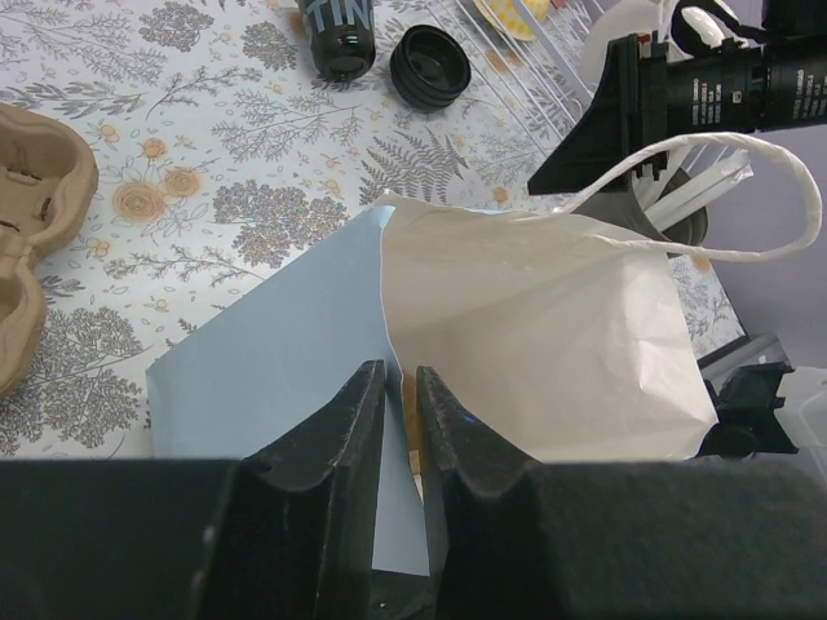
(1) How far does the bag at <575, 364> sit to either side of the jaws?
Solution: 8.4 cm to the right
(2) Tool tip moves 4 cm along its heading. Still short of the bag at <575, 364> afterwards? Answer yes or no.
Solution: yes
